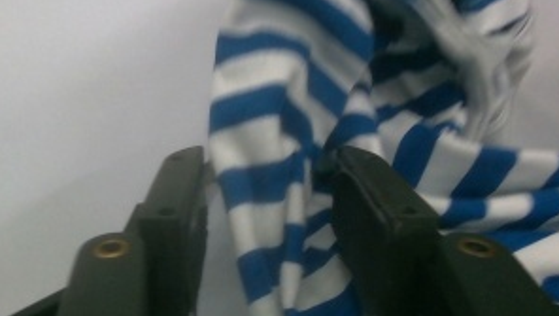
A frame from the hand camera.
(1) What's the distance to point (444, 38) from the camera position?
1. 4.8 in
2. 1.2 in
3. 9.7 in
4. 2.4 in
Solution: 1. 4.8 in
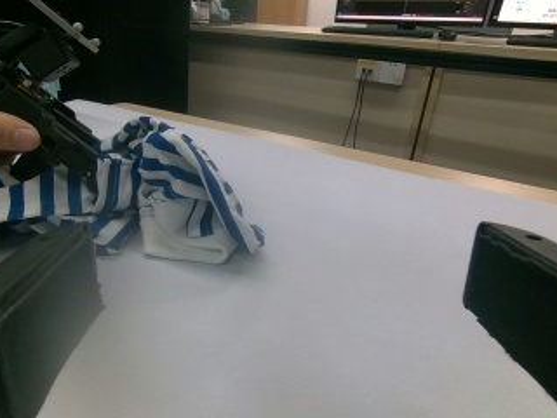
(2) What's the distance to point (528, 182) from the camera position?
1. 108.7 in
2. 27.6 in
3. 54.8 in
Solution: 3. 54.8 in
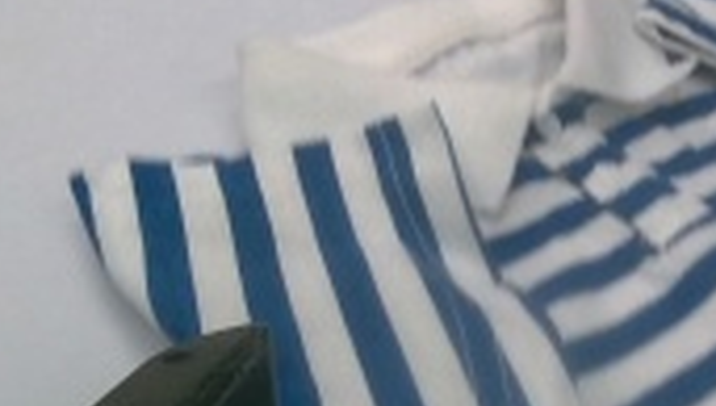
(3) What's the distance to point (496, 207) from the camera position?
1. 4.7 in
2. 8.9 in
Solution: 2. 8.9 in
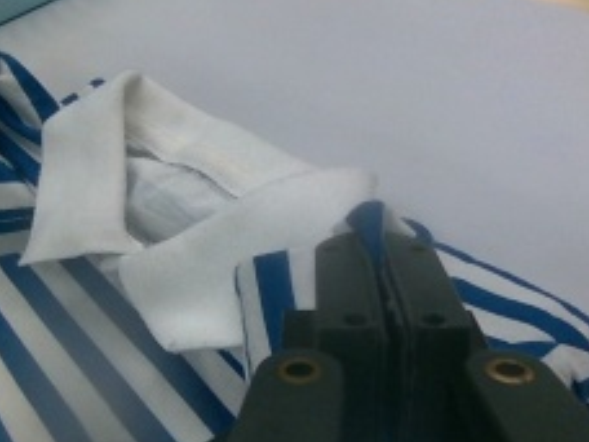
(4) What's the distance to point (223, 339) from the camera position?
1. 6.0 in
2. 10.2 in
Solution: 1. 6.0 in
